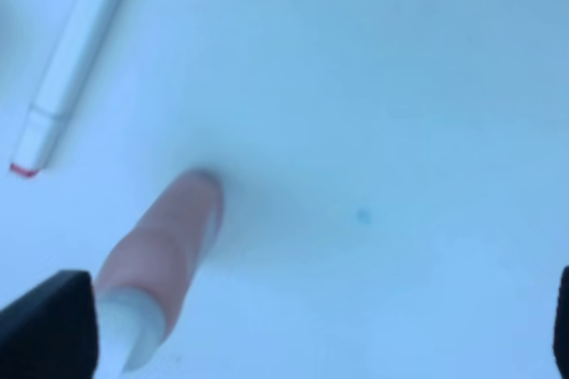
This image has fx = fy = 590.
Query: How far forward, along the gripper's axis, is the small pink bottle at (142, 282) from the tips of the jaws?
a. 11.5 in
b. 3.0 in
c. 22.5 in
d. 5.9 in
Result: b. 3.0 in
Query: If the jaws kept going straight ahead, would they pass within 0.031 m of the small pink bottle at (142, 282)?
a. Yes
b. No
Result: b. No
